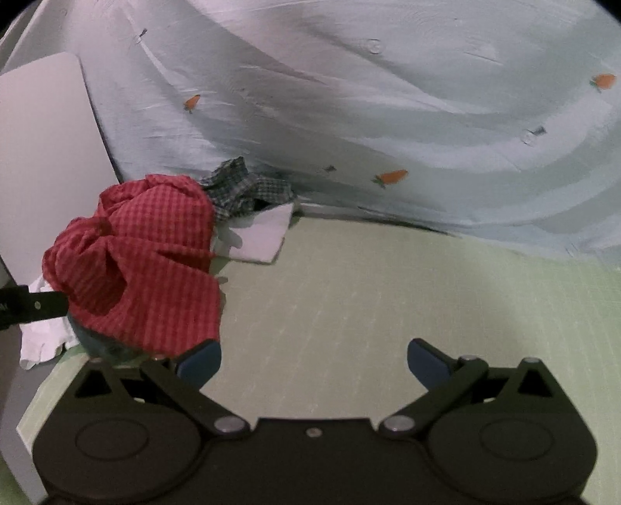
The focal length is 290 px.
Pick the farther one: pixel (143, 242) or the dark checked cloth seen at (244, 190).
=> dark checked cloth seen at (244, 190)
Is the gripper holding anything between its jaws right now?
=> No, the space between the jaws is empty.
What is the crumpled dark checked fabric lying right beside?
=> A bunched-up red checked cloth
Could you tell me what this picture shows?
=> An open black gripper faces a pale green surface with a pile of crumpled cloths on the left, in front of a pale sheet printed with small orange carrot-like shapes.
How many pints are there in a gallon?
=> Eight pints
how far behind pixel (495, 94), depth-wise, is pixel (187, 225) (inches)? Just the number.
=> 5.7
